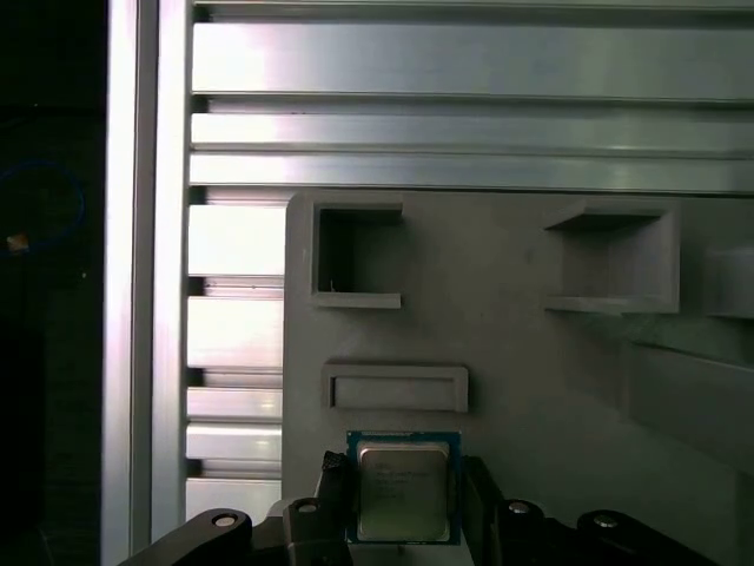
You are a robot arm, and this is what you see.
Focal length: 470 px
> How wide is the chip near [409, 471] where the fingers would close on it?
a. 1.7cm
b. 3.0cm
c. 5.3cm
b
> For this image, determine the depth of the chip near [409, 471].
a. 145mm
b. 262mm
a
